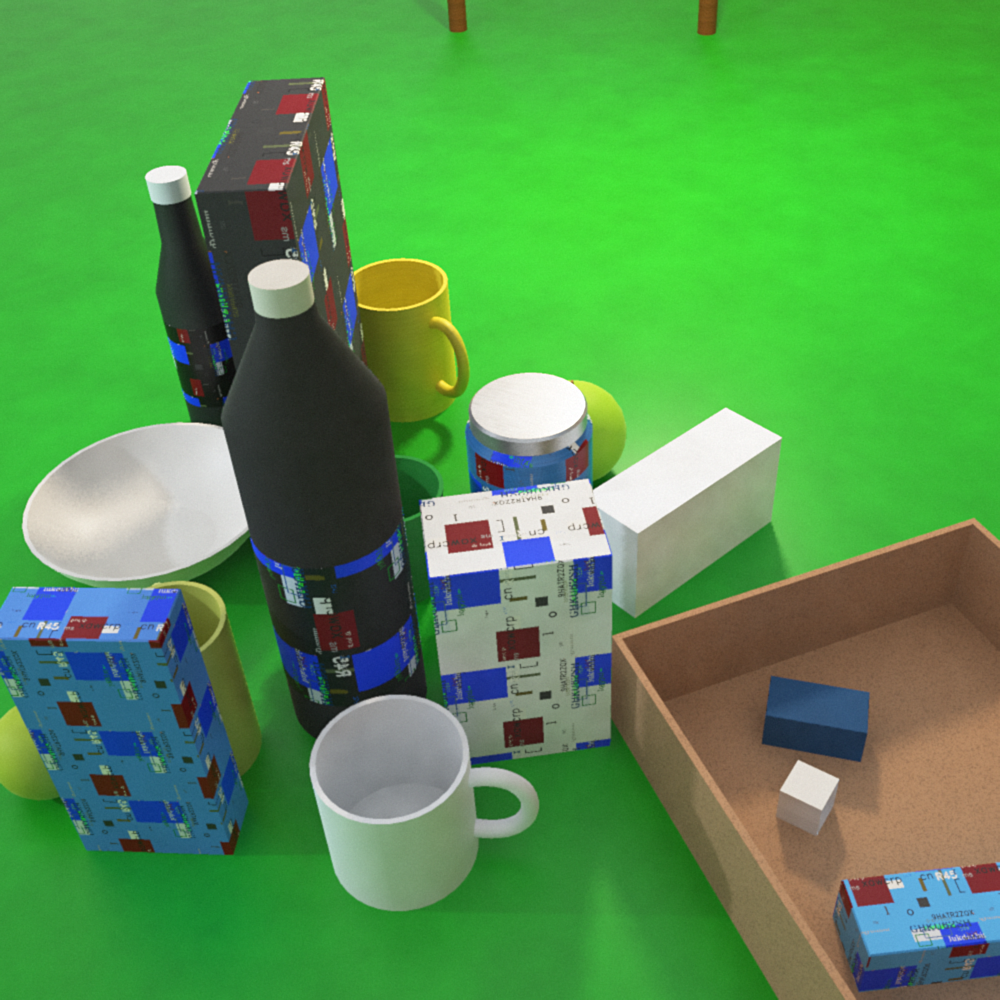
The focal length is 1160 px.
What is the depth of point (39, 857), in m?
0.681
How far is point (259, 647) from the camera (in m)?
0.803
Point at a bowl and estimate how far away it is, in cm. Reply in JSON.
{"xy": [139, 508], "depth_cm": 91.9}
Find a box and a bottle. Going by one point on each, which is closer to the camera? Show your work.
Box: at (522, 617), depth ~ 63.9 cm
Bottle: at (190, 299), depth ~ 89.7 cm
Depths: 63.9 < 89.7
Closer to the camera: box
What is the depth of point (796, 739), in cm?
70.1
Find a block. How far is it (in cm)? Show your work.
Location: (816, 718)
Edge pixels: (766, 710), (867, 727)
Apparent size = sqrt((867 - 766)**2 + (727 - 710)**2) = 102 px
True size ~ 5.9 cm
Distance = focal length * true size / apparent size = 1160 * 5.9 / 102 = 67.1 cm
